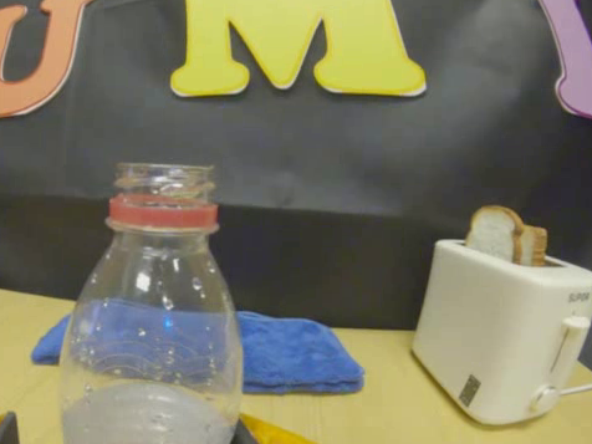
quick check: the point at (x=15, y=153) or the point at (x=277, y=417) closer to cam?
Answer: point at (x=277, y=417)
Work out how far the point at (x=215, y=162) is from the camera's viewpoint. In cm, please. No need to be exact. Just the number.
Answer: 54
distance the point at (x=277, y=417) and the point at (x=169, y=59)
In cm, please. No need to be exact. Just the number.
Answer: 56
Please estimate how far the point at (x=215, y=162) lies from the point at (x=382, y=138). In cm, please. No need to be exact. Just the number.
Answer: 23
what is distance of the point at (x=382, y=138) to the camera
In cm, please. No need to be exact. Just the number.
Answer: 52
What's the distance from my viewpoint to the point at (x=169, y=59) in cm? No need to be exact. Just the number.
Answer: 55
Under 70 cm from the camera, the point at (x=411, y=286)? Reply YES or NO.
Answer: YES.
